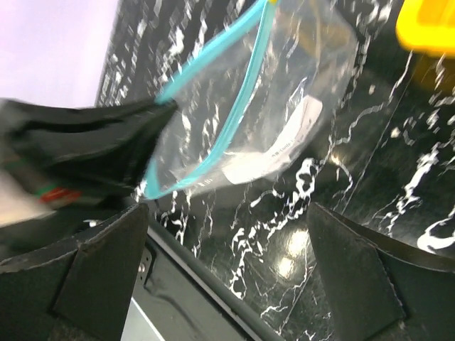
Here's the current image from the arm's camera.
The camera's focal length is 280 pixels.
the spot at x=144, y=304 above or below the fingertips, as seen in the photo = Below
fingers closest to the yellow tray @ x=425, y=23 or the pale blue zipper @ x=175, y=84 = The pale blue zipper
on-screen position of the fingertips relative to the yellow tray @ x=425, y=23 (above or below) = Below
